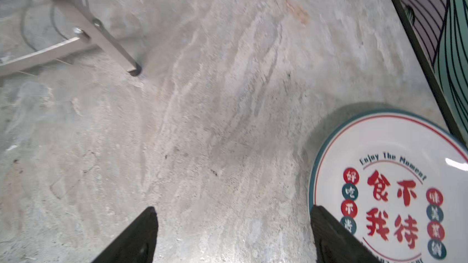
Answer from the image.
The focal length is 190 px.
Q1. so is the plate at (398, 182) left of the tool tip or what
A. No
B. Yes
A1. A

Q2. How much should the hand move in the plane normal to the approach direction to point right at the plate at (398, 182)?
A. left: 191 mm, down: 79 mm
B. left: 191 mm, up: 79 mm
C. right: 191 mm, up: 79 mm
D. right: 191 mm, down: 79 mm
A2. D

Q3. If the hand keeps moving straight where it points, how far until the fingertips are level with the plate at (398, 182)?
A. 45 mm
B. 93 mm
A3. B

